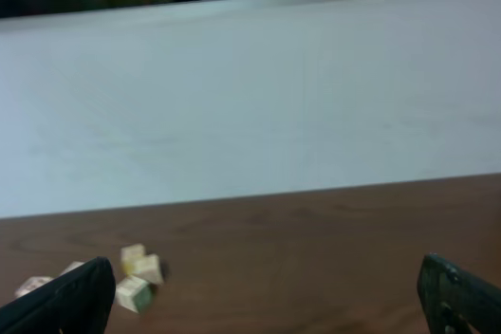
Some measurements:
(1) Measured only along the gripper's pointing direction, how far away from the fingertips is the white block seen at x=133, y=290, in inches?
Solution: The along-axis distance from the fingertips to the white block seen at x=133, y=290 works out to 8.6 in.
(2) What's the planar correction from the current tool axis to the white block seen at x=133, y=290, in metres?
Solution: To center the white block seen at x=133, y=290 on the tool axis, the gripper moves 0.164 m left and 0.233 m down.
